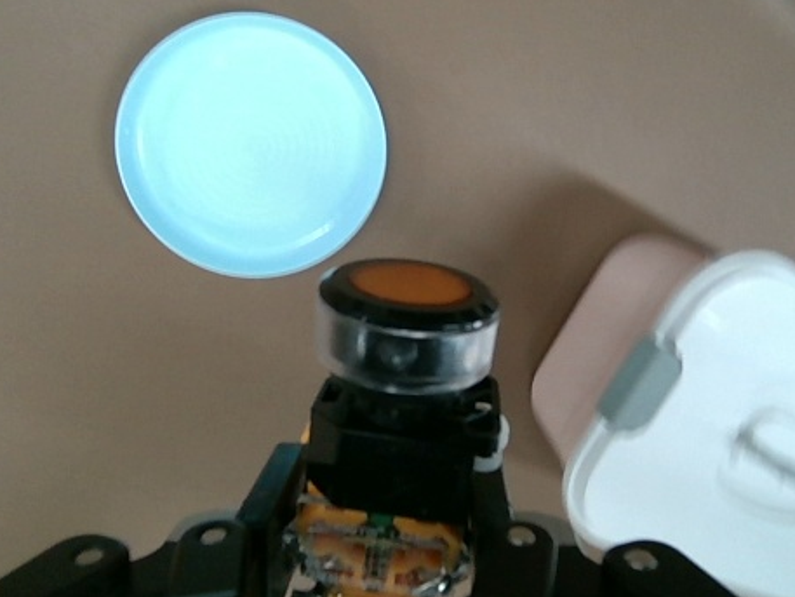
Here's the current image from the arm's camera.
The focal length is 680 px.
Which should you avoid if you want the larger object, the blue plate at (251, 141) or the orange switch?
The orange switch
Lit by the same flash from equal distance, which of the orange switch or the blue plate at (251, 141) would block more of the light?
The blue plate
